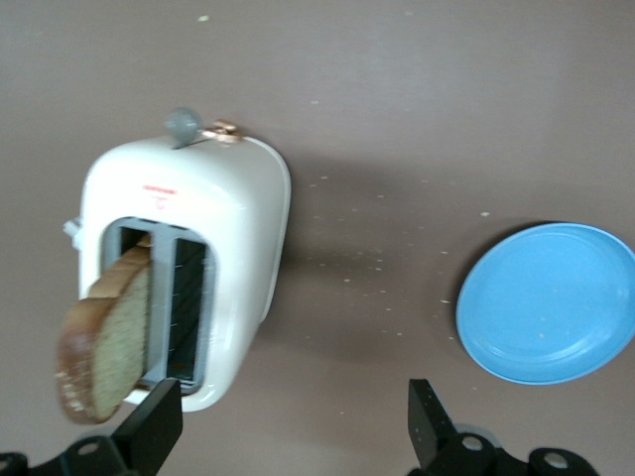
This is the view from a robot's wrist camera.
Operator: Depth estimate for the surface at column 435, row 51, please. (in millimeters)
Robot: 369 millimeters
Operator: Can you tell how far the surface at column 484, row 63 is from the camera (millimeters)?
Robot: 369 millimeters
Operator: I want the one farther from the camera, the surface at column 154, row 62 or the surface at column 612, row 449.
Robot: The surface at column 612, row 449
Operator: How far is the surface at column 215, row 123 from me, looking through this camera (millimeters)?
Robot: 403 millimeters
Operator: Has the surface at column 608, row 103 got more than 200 millimeters of space between it and the camera?
Robot: Yes
Operator: what is distance of the surface at column 517, row 315 to the camera
(in millimeters)
Robot: 444 millimeters
Operator: distance the surface at column 612, row 449 and the surface at column 215, row 123
(in millimeters)
Robot: 640 millimeters
